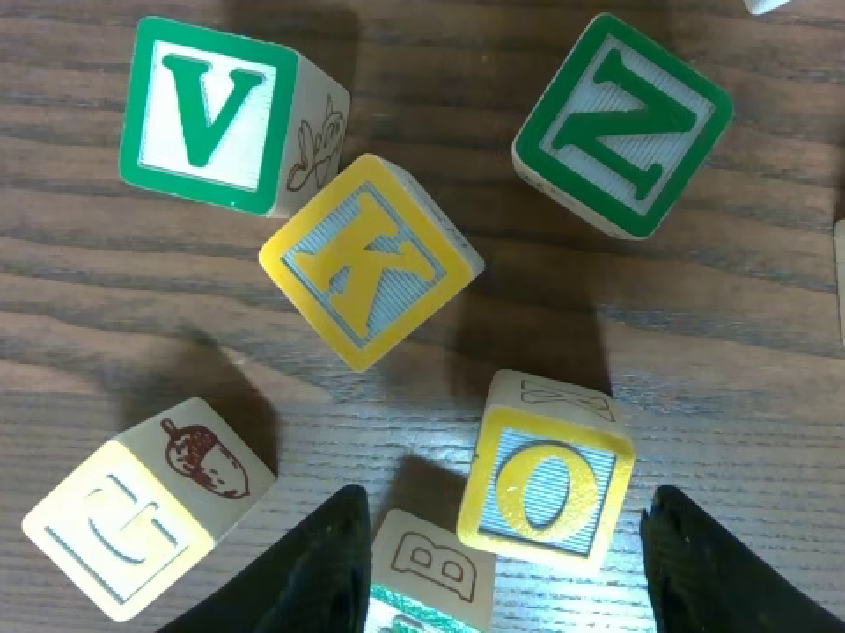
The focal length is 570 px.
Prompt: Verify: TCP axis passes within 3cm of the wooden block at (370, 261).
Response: No.

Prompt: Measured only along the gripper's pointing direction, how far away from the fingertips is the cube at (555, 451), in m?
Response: 0.016m.

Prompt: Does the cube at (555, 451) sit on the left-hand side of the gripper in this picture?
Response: No.

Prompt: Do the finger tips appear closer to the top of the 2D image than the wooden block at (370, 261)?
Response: No.

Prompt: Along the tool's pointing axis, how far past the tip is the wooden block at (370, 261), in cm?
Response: 2.8cm.

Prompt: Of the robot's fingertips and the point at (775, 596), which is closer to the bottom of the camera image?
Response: The point at (775, 596).

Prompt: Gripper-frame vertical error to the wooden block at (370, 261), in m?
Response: Up by 0.035m.

